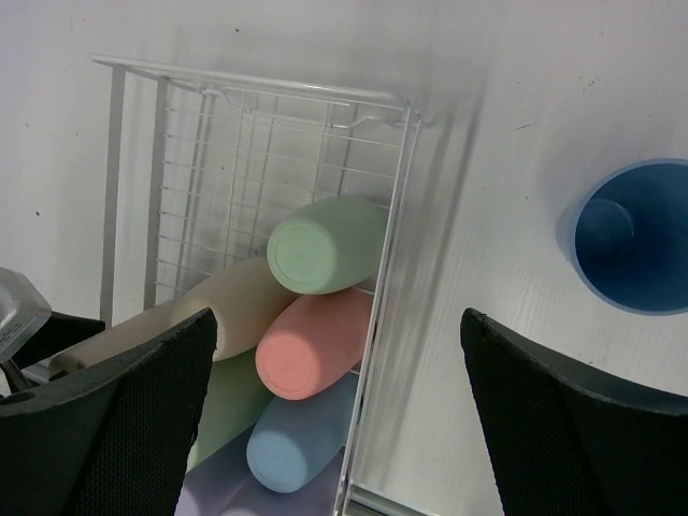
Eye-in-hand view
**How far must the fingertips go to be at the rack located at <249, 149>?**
around 33.3 cm

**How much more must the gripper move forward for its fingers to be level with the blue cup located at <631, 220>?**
around 16.2 cm

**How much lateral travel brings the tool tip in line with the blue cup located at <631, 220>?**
24.0 cm right

